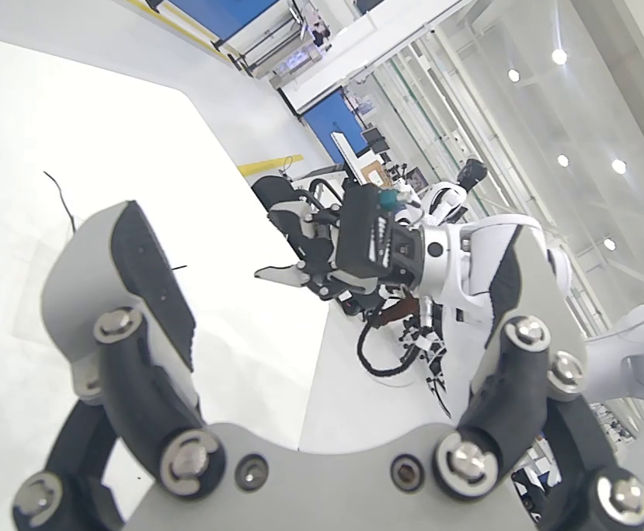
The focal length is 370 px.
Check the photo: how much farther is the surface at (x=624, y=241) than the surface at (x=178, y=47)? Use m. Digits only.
2.2

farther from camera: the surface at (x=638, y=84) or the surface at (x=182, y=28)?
surface at (x=638, y=84)

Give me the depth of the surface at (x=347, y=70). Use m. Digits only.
4.3

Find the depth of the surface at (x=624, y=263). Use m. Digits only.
5.2

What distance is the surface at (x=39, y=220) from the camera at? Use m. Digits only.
0.3

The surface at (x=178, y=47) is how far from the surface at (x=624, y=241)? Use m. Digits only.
6.2

